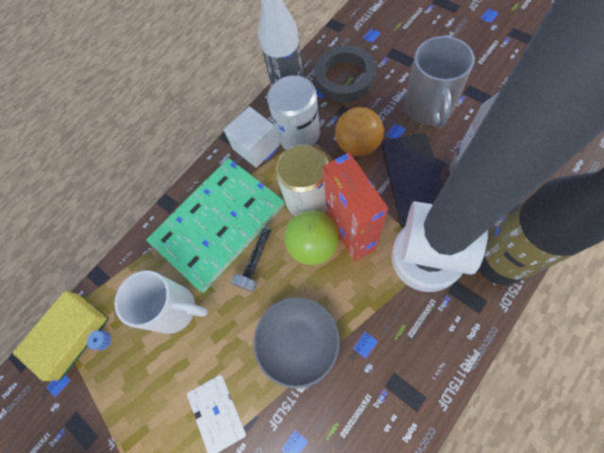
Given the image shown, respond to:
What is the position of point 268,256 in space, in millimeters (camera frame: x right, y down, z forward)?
(-53, 47, 585)

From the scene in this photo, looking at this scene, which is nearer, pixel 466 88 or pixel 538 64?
pixel 538 64

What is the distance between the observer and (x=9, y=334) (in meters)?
1.300

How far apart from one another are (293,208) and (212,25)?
5.036 feet

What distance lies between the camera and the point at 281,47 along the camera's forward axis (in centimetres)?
56.1

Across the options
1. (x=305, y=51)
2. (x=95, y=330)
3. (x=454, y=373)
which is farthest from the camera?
(x=305, y=51)

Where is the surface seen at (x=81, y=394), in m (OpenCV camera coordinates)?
(-0.318, 0.243, 0.538)

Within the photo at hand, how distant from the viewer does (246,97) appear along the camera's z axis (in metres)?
1.567

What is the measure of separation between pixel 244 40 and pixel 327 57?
1173 mm

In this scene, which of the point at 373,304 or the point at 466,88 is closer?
the point at 373,304

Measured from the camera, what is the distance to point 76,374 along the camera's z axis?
54.9 cm

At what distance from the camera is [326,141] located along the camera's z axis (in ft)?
2.131

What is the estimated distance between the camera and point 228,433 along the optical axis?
500mm

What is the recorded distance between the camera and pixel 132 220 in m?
1.413

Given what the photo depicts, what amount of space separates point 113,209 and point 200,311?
1124 mm

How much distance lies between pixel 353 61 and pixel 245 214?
0.361m

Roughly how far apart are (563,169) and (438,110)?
0.708 ft

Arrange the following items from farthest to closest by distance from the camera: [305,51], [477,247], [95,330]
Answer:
[305,51], [95,330], [477,247]

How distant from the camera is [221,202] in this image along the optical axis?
2.003 feet

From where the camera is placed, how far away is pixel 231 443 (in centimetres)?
49.6

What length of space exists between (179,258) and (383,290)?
317 mm

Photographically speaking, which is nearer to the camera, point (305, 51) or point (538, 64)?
point (538, 64)

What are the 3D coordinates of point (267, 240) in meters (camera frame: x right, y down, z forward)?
(-0.053, 0.021, 0.575)
